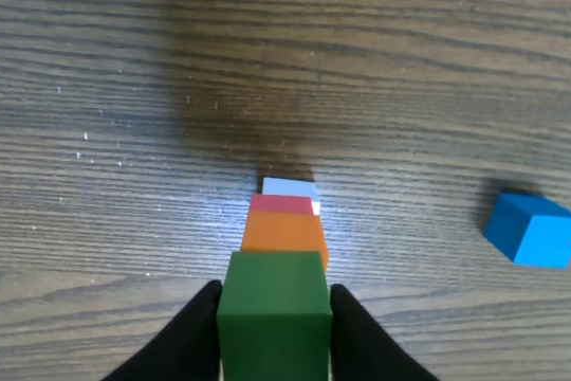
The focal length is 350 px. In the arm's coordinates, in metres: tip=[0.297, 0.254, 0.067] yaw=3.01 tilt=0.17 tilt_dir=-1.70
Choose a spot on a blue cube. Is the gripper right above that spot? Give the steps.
Blue cube: at (533, 225)
Spot straight below the gripper: (275, 300)
Gap right in the picture ≈ 0.115 m
Gap up in the picture ≈ 0.000 m
Picture right, in the arm's axes = (cos(yaw), sin(yaw)) = (cos(3.01), sin(3.01)) = (-0.991, 0.131)
Picture up, in the arm's axes = (-sin(yaw), cos(yaw)) = (-0.131, -0.991)
Move = gap right * picture right + gap up * picture up = 0.115 * (-0.991, 0.131) + 0.000 * (-0.131, -0.991) = (-0.114, 0.015) m
Target = tip + move = (0.297, 0.254) + (-0.114, 0.015) = (0.183, 0.269) m
Distance to move = sqrt((-0.114)^2 + 0.015^2) = 0.115 m
Lined up (within 0.02 m)? 0.115 >= 0.02, so no
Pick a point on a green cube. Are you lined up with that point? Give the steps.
Green cube: at (274, 294)
Spot straight below the gripper: (275, 300)
Gap right in the picture ≈ 0.000 m
Gap up in the picture ≈ 0.010 m
Picture right, in the arm's axes = (cos(yaw), sin(yaw)) = (cos(3.01), sin(3.01)) = (-0.991, 0.131)
Picture up, in the arm's axes = (-sin(yaw), cos(yaw)) = (-0.131, -0.991)
Move = gap right * picture right + gap up * picture up = 0.000 * (-0.991, 0.131) + 0.010 * (-0.131, -0.991) = (-0.001, -0.010) m
Target = tip + move = (0.297, 0.254) + (-0.001, -0.010) = (0.296, 0.244) m
Distance to move = sqrt((-0.001)^2 + (-0.010)^2) = 0.010 m
Lined up (within 0.02 m)? 0.010 < 0.02, so yes
